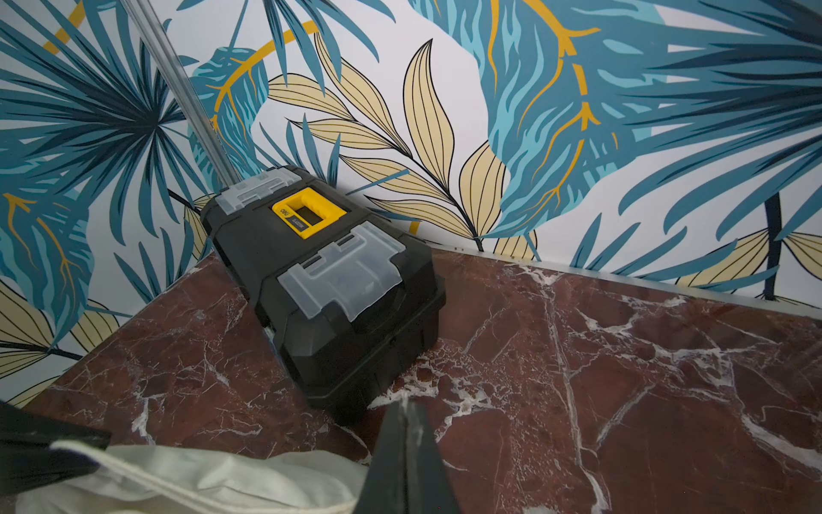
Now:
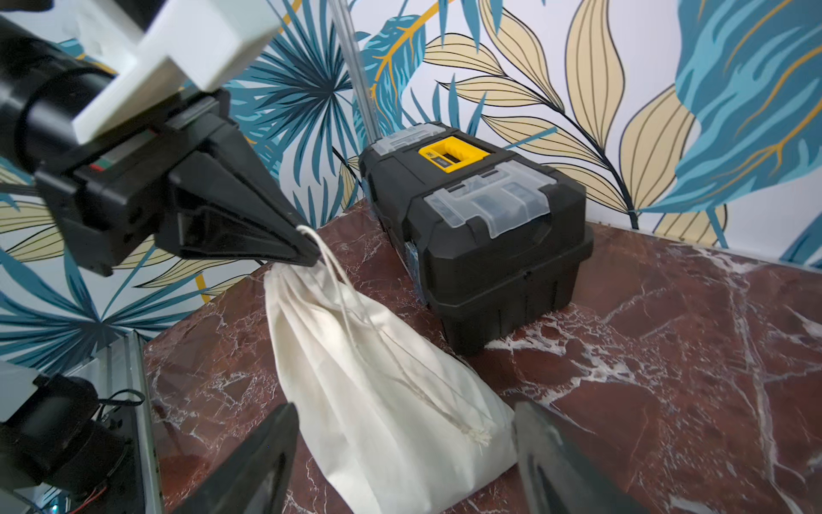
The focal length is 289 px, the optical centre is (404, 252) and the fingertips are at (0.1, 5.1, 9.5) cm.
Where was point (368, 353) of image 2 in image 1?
out of view
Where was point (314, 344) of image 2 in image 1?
out of view
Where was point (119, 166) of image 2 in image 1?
out of view
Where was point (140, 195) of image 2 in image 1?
out of view
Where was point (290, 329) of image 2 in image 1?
out of view
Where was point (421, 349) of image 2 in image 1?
[278, 484]
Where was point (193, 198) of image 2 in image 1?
out of view
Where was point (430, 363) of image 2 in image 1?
[289, 497]
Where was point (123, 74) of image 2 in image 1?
out of view
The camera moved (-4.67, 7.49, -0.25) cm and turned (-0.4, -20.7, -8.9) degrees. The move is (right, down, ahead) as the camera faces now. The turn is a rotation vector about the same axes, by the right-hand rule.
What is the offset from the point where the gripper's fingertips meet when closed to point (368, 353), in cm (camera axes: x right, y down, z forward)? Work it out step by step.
Match in image 1: out of view, so can't triangulate
Depth ≈ 20.1 cm
Right of the camera ≈ -2.5 cm
Down from the camera ≈ 6.5 cm
From the fingertips = (right, down, depth) - fingertips = (-2.5, 6.5, 20.1) - (0.1, 5.1, 9.5) = (-2.6, 1.4, 10.6) cm
Would the fingertips close on that exact spot? no
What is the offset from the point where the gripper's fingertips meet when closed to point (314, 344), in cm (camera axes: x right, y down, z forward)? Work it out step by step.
Match in image 1: out of view, so can't triangulate
Depth ≈ 19.4 cm
Right of the camera ≈ -6.0 cm
Down from the camera ≈ 5.7 cm
From the fingertips = (right, down, depth) - fingertips = (-6.0, 5.7, 19.4) - (0.1, 5.1, 9.5) = (-6.1, 0.6, 9.9) cm
Would the fingertips close on that exact spot? no
